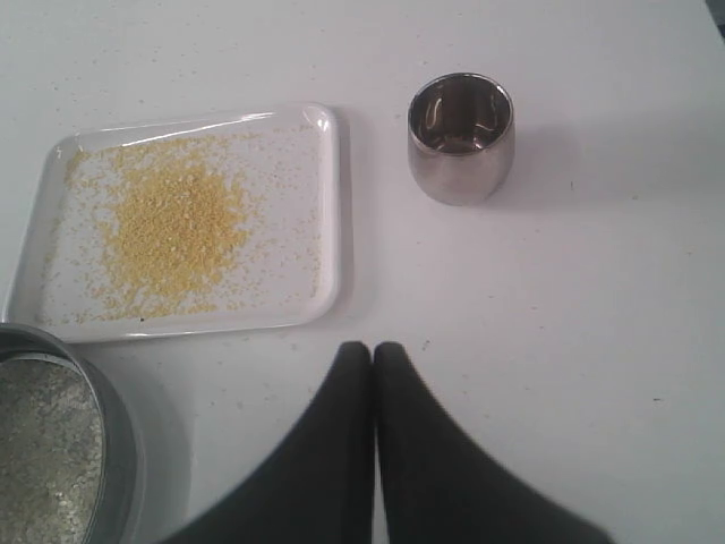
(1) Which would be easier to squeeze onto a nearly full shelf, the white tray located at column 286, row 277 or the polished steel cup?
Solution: the polished steel cup
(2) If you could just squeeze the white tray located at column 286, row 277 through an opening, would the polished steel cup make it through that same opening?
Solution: yes
